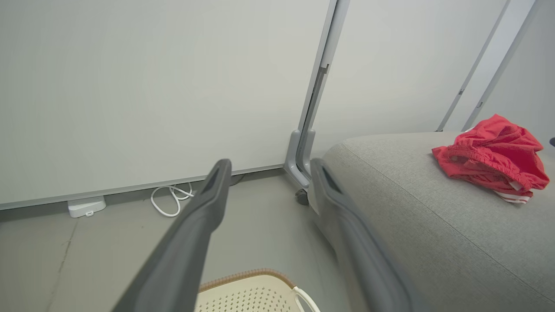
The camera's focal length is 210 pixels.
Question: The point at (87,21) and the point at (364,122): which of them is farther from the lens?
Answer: the point at (364,122)

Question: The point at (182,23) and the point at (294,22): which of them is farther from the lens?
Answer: the point at (294,22)

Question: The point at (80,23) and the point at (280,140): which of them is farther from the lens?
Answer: the point at (280,140)

